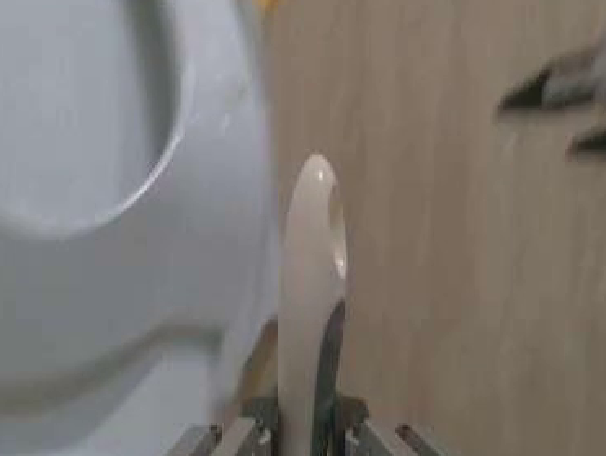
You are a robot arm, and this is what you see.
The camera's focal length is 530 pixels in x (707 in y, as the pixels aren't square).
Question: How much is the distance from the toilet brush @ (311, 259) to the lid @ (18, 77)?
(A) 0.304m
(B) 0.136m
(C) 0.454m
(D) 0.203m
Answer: A

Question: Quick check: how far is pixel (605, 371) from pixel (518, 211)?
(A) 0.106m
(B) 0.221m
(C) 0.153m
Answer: C

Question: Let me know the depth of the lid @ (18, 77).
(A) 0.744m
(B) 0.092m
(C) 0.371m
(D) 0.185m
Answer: C

